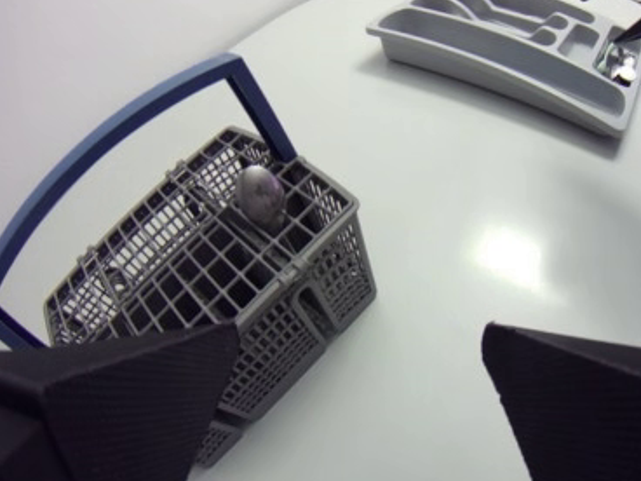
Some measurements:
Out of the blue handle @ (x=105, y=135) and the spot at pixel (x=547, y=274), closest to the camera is the blue handle @ (x=105, y=135).
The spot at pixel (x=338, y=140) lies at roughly 17.5 inches from the camera.
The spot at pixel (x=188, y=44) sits 24.6 inches from the camera.
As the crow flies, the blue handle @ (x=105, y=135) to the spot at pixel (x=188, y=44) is 22.1 inches.
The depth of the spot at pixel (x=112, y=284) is 9.7 inches.
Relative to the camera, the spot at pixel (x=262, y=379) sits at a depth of 10.3 inches.
